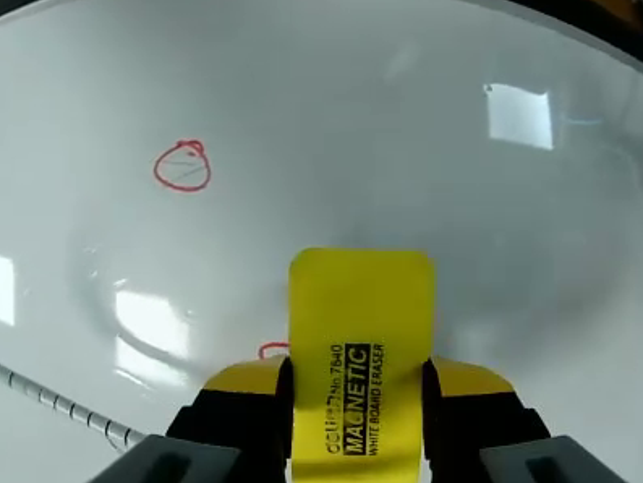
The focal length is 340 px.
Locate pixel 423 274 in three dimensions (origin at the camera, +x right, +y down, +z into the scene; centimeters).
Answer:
(3.2, 1.1, 10.3)

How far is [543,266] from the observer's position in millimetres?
162

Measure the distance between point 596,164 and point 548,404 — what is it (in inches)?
6.21

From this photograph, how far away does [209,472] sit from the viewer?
0.052 metres

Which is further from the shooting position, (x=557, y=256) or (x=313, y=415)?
(x=557, y=256)

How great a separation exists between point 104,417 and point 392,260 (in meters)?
0.196

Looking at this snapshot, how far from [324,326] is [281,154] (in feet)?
0.318

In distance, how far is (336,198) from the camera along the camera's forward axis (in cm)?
16.5

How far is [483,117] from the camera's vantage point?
0.167 m

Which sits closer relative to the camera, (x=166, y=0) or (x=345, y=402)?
(x=345, y=402)

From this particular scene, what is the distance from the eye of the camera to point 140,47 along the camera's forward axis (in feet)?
0.561

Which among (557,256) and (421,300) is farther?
(557,256)

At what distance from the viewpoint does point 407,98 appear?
168mm

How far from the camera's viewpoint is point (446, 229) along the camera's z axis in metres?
0.164

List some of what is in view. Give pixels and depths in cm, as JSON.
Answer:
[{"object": "eraser", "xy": [361, 370], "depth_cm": 9.9}]

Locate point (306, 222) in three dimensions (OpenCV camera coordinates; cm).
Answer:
(-0.7, -0.9, 16.4)

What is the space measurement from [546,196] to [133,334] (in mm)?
243

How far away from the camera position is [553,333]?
0.160 m
